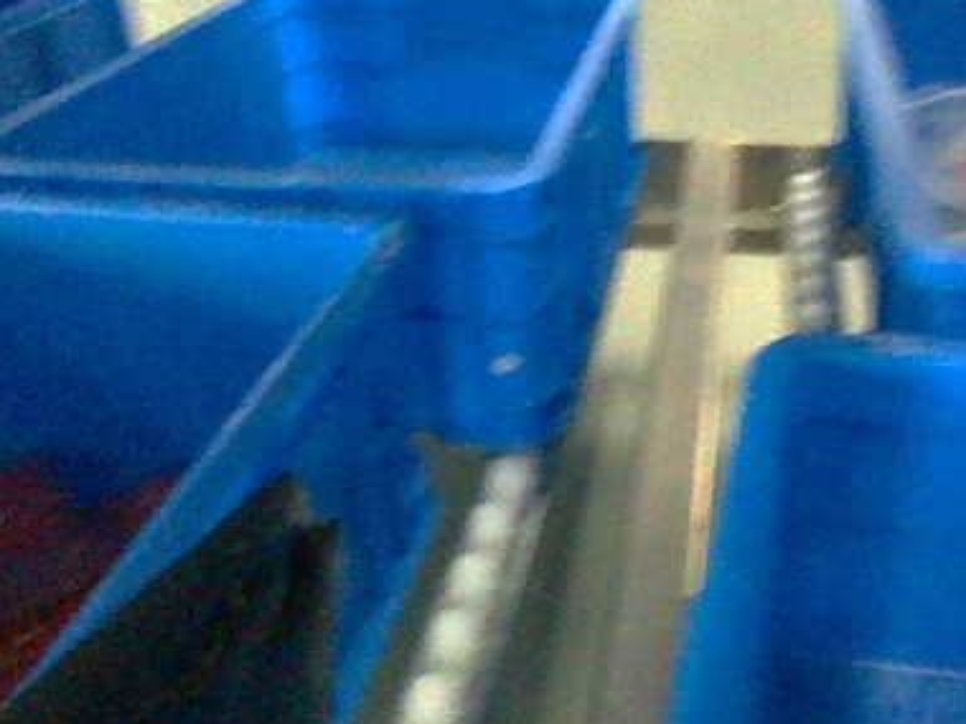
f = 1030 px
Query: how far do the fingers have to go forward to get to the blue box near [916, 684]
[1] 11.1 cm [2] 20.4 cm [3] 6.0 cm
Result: 2
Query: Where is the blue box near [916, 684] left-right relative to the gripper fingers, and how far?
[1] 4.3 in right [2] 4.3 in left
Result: 1
